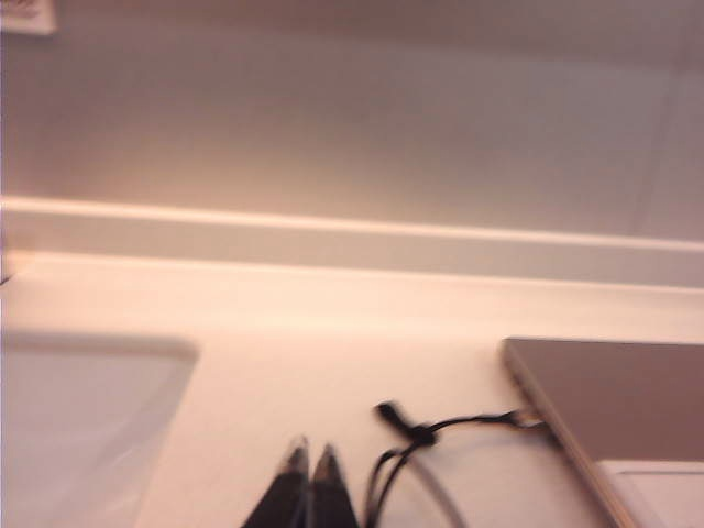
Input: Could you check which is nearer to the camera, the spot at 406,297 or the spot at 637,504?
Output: Looking at the spot at 406,297 and the spot at 637,504, what sits nearer the lens is the spot at 637,504.
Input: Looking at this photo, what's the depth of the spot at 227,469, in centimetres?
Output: The distance between the lens and the spot at 227,469 is 27.0 centimetres.
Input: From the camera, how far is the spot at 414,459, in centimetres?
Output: The spot at 414,459 sits 28.7 centimetres from the camera.
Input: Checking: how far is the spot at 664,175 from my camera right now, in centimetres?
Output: Relative to the camera, the spot at 664,175 sits at a depth of 54.3 centimetres.
